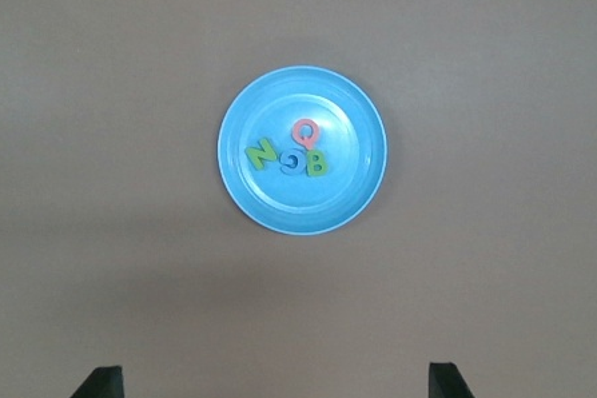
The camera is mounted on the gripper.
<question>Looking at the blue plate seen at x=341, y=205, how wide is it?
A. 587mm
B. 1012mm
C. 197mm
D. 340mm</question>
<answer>C. 197mm</answer>
